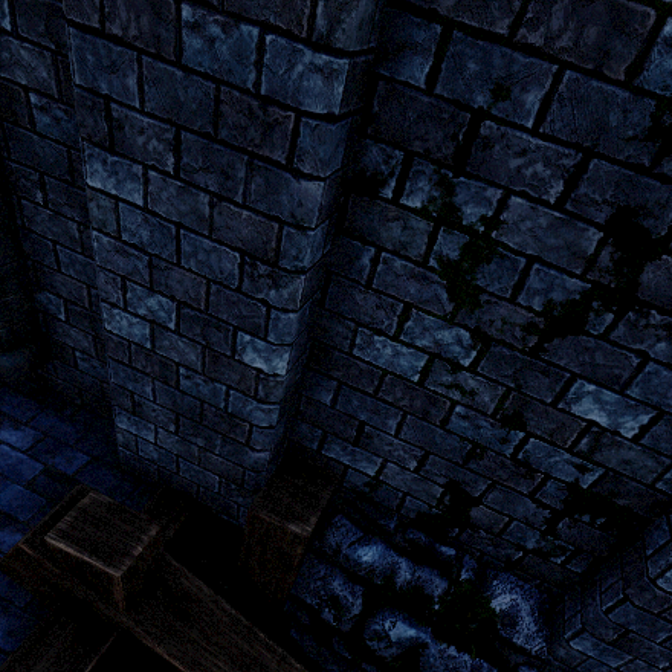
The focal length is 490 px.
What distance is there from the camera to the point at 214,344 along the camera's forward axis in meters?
2.33

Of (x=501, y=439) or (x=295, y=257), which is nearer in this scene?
(x=295, y=257)

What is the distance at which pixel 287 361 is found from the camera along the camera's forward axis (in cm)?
226

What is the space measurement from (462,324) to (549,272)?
408 millimetres

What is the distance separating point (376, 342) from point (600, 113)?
122cm

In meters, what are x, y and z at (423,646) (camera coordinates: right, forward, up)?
(0.52, 2.70, -1.86)

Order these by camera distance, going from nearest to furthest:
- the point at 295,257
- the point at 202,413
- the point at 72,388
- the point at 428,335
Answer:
the point at 295,257
the point at 428,335
the point at 202,413
the point at 72,388

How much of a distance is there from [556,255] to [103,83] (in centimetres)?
175

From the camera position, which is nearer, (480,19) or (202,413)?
(480,19)

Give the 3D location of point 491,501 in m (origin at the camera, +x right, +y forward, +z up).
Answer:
(0.85, 2.55, -0.91)

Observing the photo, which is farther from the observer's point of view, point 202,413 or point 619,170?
point 202,413

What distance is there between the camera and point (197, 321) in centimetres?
230

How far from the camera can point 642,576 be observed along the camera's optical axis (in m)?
2.10

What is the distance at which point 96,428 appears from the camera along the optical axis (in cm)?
347

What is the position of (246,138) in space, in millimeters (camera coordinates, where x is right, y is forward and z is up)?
(-301, 1770, 661)

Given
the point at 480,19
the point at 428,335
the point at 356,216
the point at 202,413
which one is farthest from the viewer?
the point at 202,413

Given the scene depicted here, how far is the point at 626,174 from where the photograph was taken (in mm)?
1632

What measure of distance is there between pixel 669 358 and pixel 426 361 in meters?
0.96

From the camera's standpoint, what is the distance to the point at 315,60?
5.14 ft

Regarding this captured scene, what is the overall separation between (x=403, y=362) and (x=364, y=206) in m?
0.74

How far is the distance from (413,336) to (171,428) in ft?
4.96

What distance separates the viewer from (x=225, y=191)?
1905 mm

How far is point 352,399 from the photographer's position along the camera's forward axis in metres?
2.56
